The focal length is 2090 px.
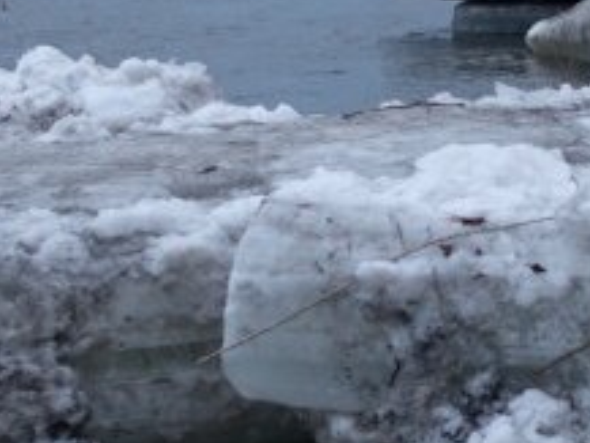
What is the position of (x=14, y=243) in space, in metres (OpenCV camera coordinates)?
(-0.56, 0.04, 4.25)

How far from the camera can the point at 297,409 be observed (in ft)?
12.3

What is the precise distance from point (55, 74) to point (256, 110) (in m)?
1.34

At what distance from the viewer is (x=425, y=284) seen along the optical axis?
3569mm

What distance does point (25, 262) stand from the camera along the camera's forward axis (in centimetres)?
419

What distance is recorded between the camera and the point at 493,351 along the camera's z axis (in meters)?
3.57

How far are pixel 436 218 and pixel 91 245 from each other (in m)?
0.86

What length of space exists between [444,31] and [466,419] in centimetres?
889

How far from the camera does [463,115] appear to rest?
18.5 feet

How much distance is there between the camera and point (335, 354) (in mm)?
3646

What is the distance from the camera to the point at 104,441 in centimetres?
420

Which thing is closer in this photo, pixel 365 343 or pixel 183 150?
pixel 365 343

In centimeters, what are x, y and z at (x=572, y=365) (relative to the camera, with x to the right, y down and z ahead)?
(47, 25, 352)

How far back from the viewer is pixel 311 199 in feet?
12.3

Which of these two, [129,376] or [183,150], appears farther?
[183,150]

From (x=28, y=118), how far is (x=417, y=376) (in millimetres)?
3713

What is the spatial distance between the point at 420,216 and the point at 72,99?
370 cm

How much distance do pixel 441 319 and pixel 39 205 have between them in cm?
129

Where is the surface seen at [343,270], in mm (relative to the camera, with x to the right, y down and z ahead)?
(85, 84, 3608)

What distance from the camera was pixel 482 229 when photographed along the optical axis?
363 cm
